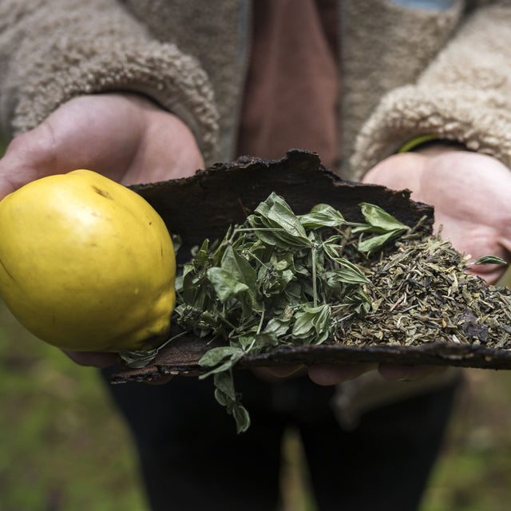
Could you figure out which of the dried herb pile at (x=328, y=289) and the yellow-green wristband at (x=417, y=142) is farther away?

the yellow-green wristband

Estimate how far from the lens the green leaf at (x=278, y=223) is. In m, please.

around 0.476 m

What's the straight distance from the dried herb pile at (x=328, y=289) over to pixel (x=258, y=350), in m?

around 0.060 m

how far the herb stem at (x=314, y=277) from the yellow-green wristband at (x=417, y=142)
In m, please.

around 0.166 m

Can you tell how far pixel (x=212, y=65) is from the camera, in m?

around 0.596 m

At what distance from the camera does the herb stem at (x=314, y=277) appear, in m?

around 0.471 m

Which is at less depth: pixel (x=128, y=38) or pixel (x=258, y=350)?

pixel (x=258, y=350)

Depth reading at pixel (x=423, y=165), in m?

around 0.559 m

